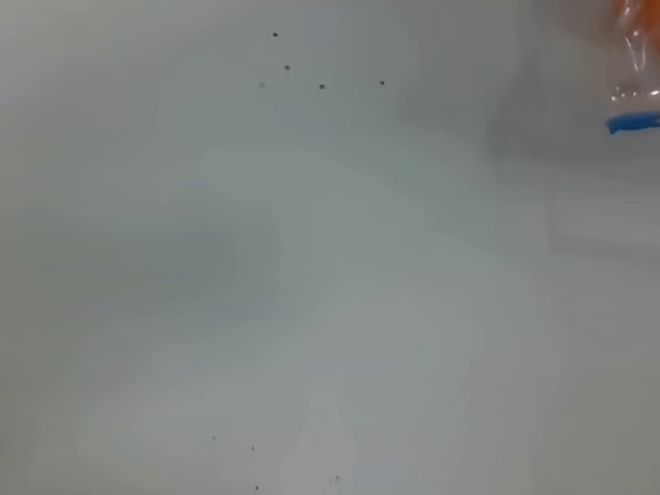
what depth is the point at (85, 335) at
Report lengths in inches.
15.6 inches
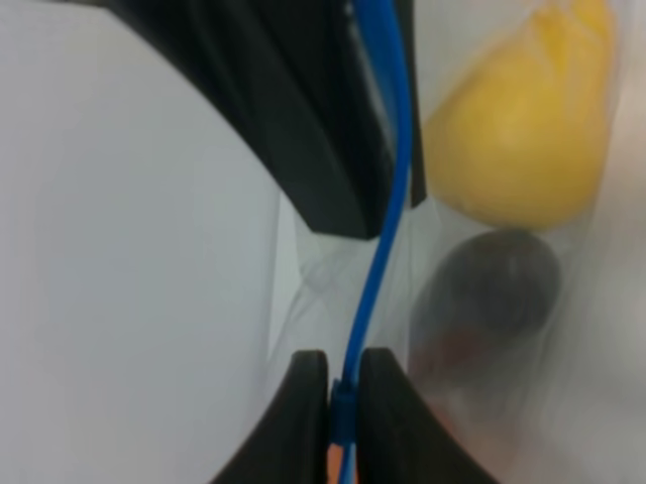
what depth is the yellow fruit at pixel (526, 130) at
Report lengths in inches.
8.0 inches
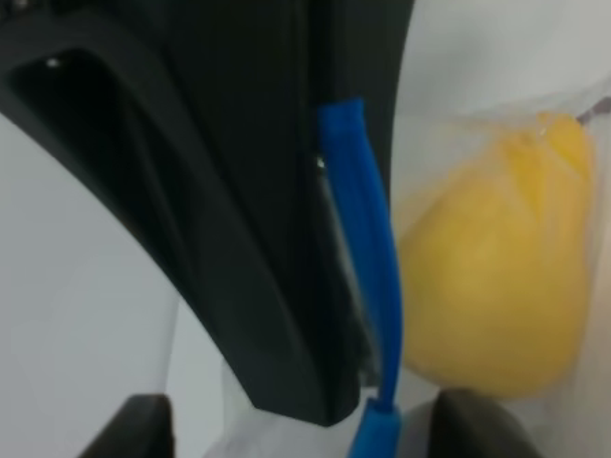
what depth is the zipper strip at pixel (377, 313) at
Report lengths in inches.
4.8 inches
